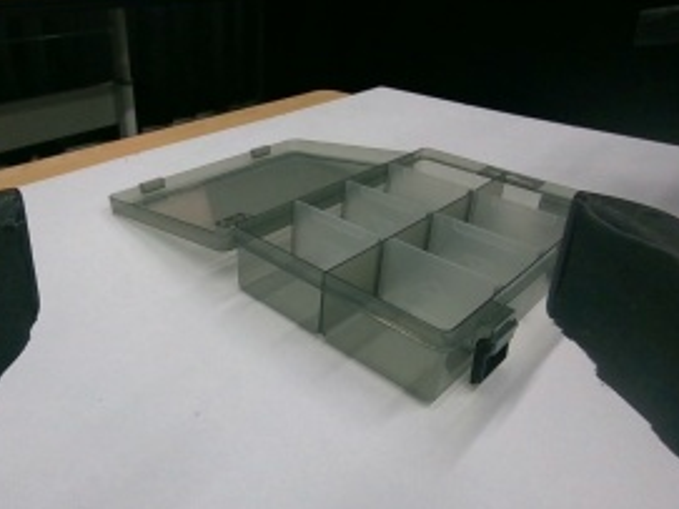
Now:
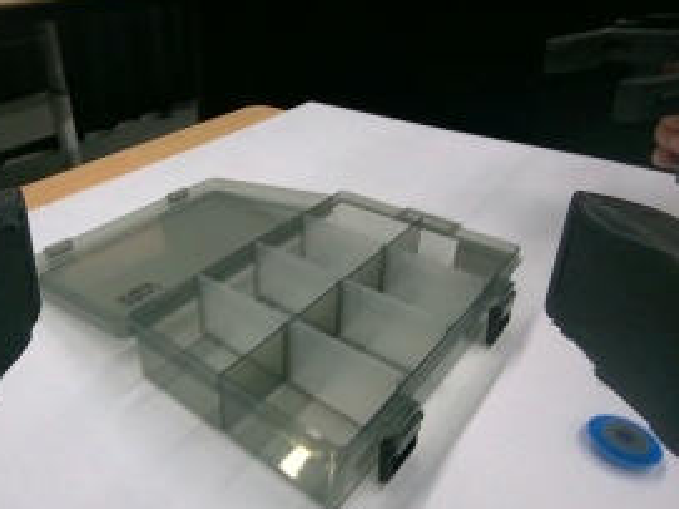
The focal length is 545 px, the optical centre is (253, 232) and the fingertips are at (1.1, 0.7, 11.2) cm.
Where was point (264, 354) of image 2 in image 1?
[358, 269]
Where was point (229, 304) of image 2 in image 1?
[325, 225]
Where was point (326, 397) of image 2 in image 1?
[418, 312]
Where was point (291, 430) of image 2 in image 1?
[399, 315]
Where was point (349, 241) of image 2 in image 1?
[436, 185]
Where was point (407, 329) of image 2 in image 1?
[498, 253]
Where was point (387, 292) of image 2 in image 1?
[476, 225]
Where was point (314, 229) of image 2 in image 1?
[400, 175]
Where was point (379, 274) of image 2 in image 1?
[465, 215]
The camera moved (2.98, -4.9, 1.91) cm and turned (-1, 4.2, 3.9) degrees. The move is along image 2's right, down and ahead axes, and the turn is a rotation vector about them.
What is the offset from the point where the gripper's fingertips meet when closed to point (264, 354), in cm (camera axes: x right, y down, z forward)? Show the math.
In image 1: (358, 269)
Lens distortion: small
Corrected for the turn = (358, 269) rotated by (1, -4.2, -3.9) degrees = (319, 253)
Parallax in y = 253 - 354 = -101 px
Pixels from centre = 253 - 232 = 21 px
Depth = (focal length * move down - pixels from centre * move ahead) / parallax = (545 * (-4.9) - 21 * 1.91) / (-101) = (-2670.5 - 40.11) / (-101) = -2710.61 / (-101) = 26.8 cm
Right of the camera = (x - centre x) * depth / focal length = (264 - 253) * 26.8 / 545 = 0.5 cm
Down from the camera = (y - centre y) * depth / focal length = (354 - 232) * 26.8 / 545 = 6.0 cm
From the fingertips = (right, down, depth) - fingertips = (0.5, 6.0, 26.8) - (1.1, 0.7, 11.2) = (-0.6, 5.3, 15.6) cm
Between the fingers? no
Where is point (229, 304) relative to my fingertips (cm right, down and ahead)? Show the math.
In image 1: (325, 225)
Lens distortion: small
Corrected for the turn = (325, 225) rotated by (1, -4.2, -3.9) degrees = (284, 212)
Parallax in y = 212 - 304 = -92 px
Pixels from centre = 212 - 232 = -20 px
Depth = (focal length * move down - pixels from centre * move ahead) / parallax = (545 * (-4.9) - (-20) * 1.91) / (-92) = (-2670.5 - (-38.2)) / (-92) = -2632.3 / (-92) = 28.6 cm
Right of the camera = (x - centre x) * depth / focal length = (229 - 253) * 28.6 / 545 = -1.3 cm
Down from the camera = (y - centre y) * depth / focal length = (304 - 232) * 28.6 / 545 = 3.8 cm
From the fingertips = (right, down, depth) - fingertips = (-1.3, 3.8, 28.6) - (1.1, 0.7, 11.2) = (-2.4, 3.1, 17.4) cm
Between the fingers? no
